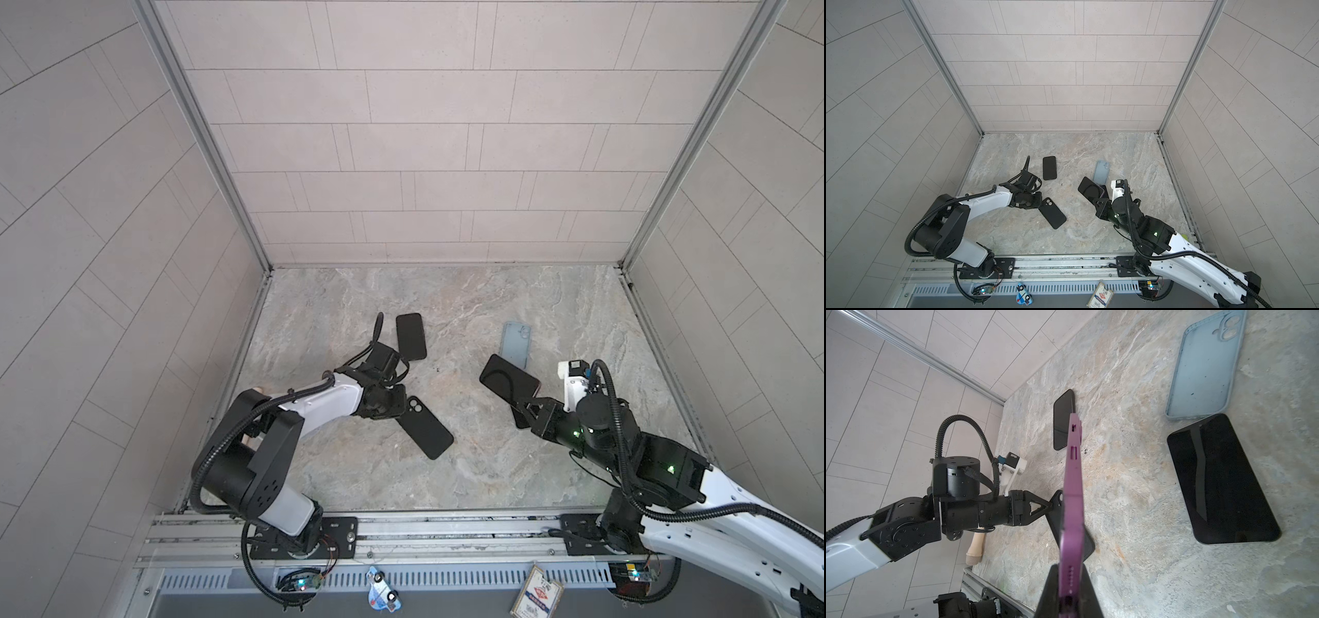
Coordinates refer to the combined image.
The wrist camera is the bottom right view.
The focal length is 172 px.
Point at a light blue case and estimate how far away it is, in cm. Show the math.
Location: (1207, 369)
Opposite edges: (1177, 358), (1235, 370)
Apparent span = √((1235 - 1177)² + (370 - 358)²) = 59 px
Actual span ≈ 8.3 cm
Distance from the camera = focal length · actual span / apparent span = 172 · 8.3 / 59 = 24.2 cm
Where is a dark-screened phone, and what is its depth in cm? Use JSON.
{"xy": [1221, 480], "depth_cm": 20.4}
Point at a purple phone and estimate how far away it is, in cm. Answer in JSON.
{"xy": [1072, 496], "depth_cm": 6.8}
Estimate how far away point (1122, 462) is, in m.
0.310
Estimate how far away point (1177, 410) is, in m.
0.265
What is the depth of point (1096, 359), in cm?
43.4
